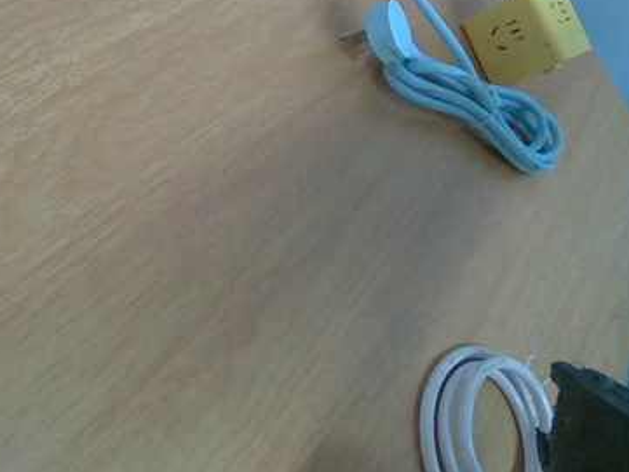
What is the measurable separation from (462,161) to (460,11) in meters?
0.135

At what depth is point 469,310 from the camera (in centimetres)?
44.3

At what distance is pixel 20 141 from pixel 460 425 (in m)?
0.273

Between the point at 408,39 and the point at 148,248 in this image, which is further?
the point at 408,39

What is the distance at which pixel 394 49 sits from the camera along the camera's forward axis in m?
0.405

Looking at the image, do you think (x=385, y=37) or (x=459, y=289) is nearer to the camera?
(x=385, y=37)

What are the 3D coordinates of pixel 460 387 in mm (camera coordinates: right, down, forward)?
(80, 83, 406)

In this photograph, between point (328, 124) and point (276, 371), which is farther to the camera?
point (328, 124)

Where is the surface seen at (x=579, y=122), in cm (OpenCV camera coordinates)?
(22.9, -10.0, 62.4)

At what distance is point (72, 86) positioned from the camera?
0.936ft

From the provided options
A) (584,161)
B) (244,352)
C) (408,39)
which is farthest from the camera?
(584,161)

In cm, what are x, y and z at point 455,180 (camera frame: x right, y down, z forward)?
(9.2, -3.8, 46.9)

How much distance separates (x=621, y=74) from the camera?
29.48 inches

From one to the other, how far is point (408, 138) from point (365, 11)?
3.55 inches

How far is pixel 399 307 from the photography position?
1.308 ft

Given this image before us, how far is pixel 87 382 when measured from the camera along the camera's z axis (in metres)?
0.262

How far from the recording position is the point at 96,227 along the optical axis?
279 millimetres

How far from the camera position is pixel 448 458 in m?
0.388

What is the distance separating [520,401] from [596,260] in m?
0.183

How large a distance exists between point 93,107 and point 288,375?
0.506ft

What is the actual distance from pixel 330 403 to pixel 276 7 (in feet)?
0.722

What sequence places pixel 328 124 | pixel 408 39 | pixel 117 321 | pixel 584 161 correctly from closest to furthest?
1. pixel 117 321
2. pixel 328 124
3. pixel 408 39
4. pixel 584 161

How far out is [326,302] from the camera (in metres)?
0.360
